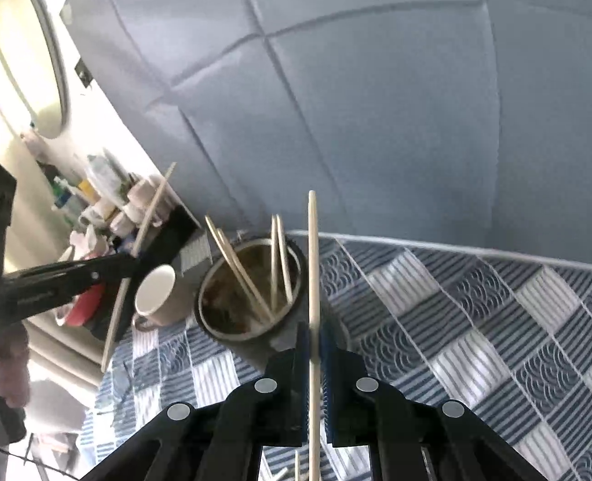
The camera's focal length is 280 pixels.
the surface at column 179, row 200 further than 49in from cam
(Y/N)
N
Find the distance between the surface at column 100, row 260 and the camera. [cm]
About 17.4cm.
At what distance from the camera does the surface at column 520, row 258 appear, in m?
0.291m.
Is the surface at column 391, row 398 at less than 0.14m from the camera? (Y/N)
Y
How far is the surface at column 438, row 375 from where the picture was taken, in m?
0.253m from the camera.
